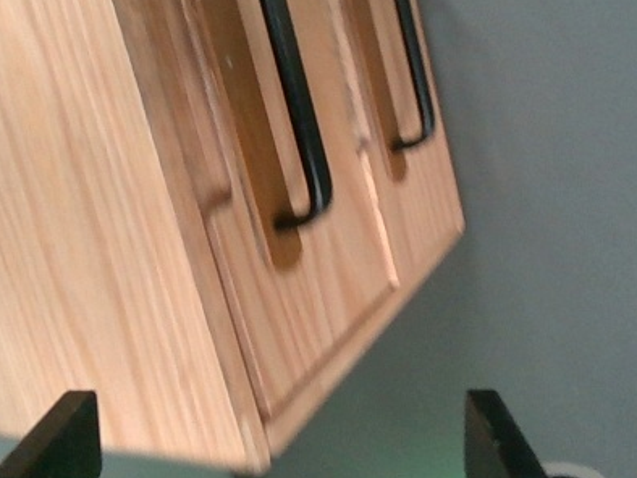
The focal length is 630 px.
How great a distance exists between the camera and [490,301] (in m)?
0.567

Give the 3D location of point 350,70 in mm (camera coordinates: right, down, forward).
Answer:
(19, -104, 375)

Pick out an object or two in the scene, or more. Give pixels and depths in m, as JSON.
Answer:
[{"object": "thin black bar handle", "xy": [280, 42], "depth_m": 0.266}]

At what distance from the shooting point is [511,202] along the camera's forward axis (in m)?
0.525

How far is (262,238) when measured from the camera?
0.285 meters

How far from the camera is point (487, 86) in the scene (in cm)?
49.9

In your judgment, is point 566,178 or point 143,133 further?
point 566,178

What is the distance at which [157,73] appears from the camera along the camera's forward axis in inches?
9.23

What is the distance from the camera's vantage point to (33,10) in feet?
0.778

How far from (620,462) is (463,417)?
0.141 metres

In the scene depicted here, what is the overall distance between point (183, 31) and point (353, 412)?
52.7cm

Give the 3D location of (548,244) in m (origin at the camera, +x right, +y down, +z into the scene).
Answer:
(0.193, 0.004, 0.524)

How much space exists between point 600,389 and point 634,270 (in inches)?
4.60

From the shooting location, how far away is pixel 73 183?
259mm

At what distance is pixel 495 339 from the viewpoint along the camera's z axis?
22.82 inches

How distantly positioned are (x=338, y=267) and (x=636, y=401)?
34.4cm

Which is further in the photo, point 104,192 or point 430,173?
point 430,173

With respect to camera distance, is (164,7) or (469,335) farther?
(469,335)
